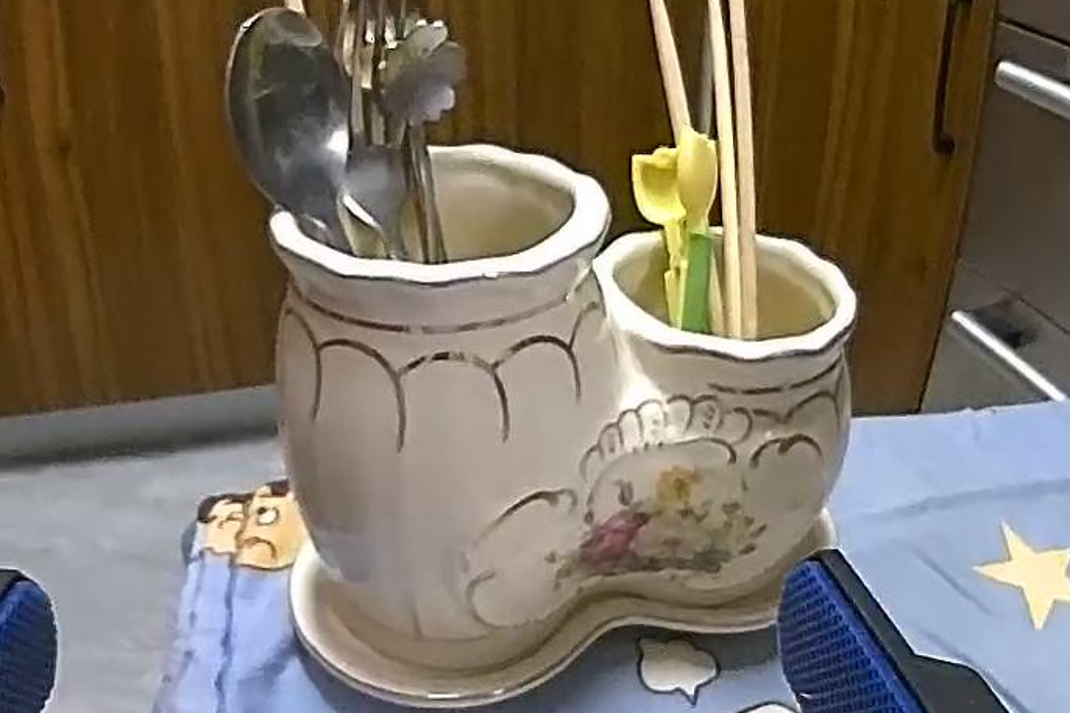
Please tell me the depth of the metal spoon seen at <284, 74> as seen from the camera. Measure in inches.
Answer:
8.8 in
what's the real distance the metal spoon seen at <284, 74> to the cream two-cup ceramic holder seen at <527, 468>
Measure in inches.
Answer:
4.4 in
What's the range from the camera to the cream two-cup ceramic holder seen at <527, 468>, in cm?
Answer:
22.9 cm
